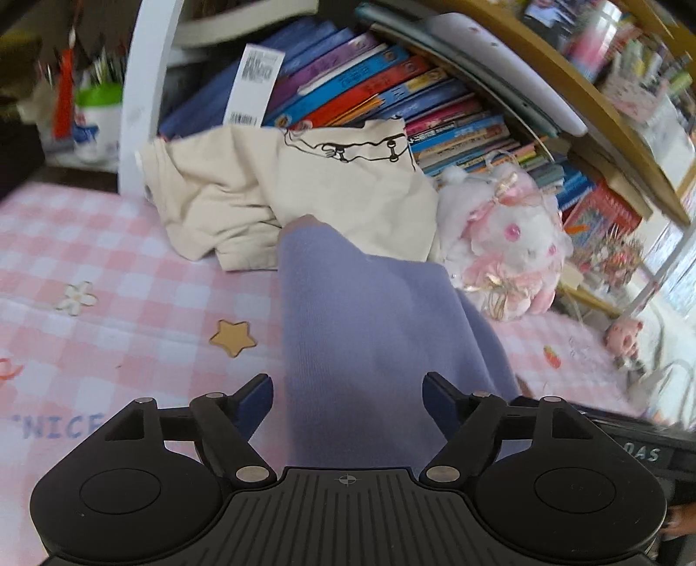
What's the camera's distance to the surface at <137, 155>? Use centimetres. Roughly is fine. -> 23 cm
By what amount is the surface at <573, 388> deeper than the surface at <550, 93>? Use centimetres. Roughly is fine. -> 11 cm
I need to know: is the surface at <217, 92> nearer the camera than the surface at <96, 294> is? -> No
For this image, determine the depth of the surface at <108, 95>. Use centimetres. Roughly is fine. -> 26 cm
